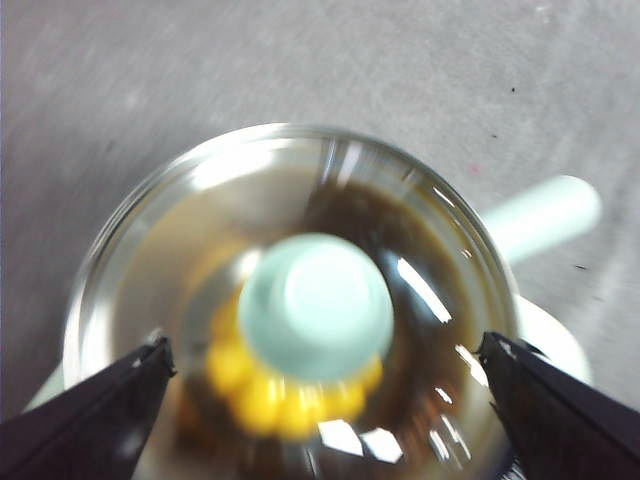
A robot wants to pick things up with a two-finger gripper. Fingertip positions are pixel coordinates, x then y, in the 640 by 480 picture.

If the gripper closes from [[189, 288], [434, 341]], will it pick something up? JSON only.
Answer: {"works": true}

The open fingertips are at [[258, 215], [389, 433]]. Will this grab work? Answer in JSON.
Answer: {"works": true}

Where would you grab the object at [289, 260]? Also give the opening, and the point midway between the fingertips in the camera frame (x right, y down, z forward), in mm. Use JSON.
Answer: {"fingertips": [[204, 308], [409, 366]], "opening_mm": 70, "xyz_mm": [-7, 32, 149]}

